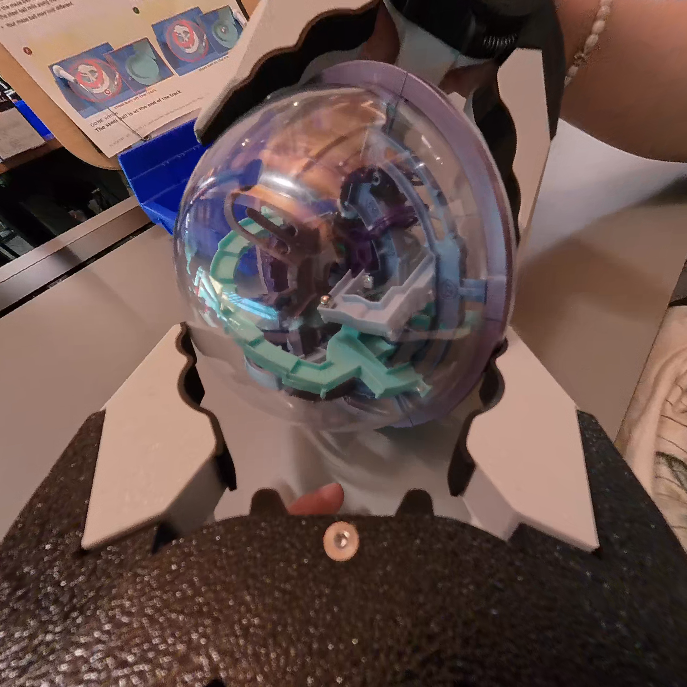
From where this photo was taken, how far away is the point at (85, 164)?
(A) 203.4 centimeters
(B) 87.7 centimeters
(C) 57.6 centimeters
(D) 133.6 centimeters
(D) 133.6 centimeters
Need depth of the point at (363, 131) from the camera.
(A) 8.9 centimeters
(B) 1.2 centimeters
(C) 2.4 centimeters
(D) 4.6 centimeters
(A) 8.9 centimeters
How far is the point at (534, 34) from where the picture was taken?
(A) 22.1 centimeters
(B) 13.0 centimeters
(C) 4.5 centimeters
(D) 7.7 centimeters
(B) 13.0 centimeters
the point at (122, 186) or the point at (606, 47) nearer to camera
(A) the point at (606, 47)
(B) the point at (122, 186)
(A) the point at (606, 47)
